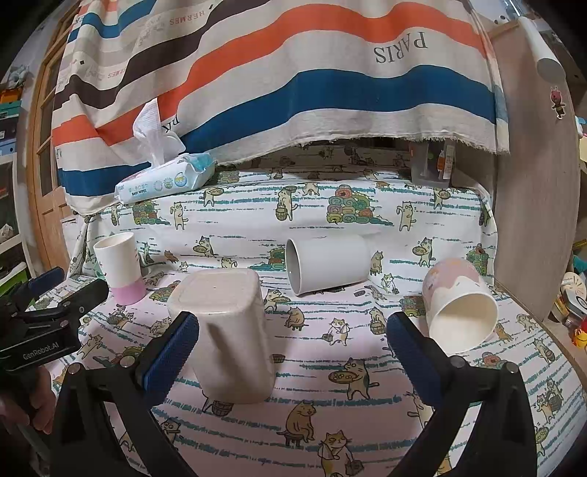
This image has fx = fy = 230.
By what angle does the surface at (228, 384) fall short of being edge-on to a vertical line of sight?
2 deg
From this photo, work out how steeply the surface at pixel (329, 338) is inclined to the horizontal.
0 deg
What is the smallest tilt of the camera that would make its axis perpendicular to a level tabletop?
71 deg
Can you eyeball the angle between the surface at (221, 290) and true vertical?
88 deg
